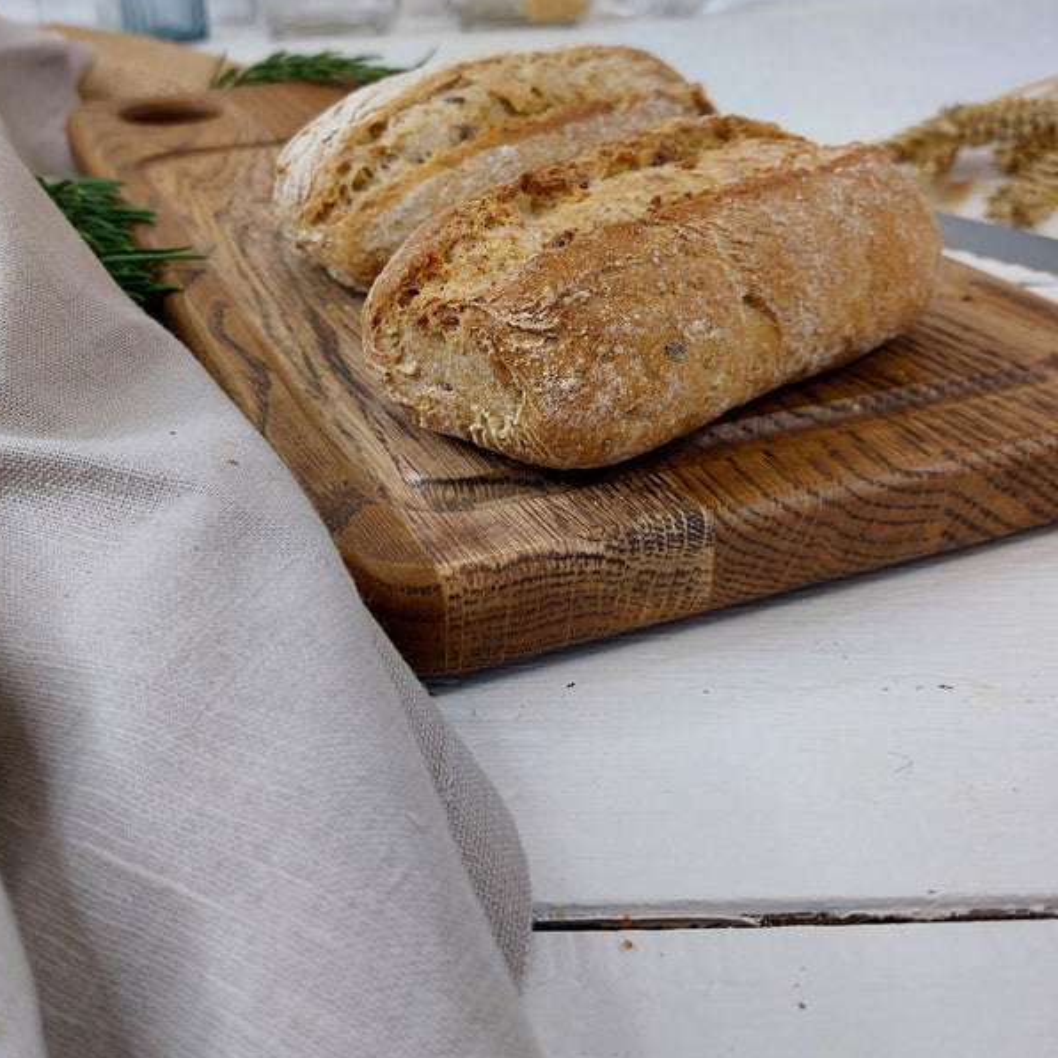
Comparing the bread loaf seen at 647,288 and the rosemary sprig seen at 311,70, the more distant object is the rosemary sprig.
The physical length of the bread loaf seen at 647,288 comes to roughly 194mm.
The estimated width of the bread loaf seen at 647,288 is 96mm.
